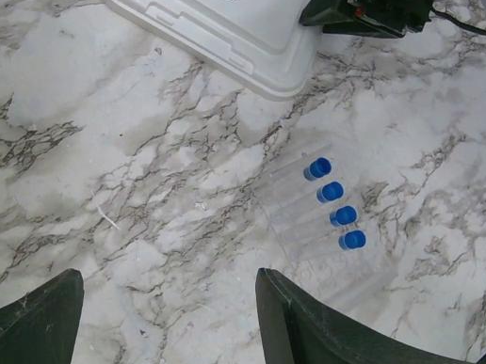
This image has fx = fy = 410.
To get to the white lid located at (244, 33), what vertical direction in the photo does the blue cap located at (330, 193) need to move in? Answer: up
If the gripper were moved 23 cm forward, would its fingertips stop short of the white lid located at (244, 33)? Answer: yes
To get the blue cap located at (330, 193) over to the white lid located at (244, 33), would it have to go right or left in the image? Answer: left
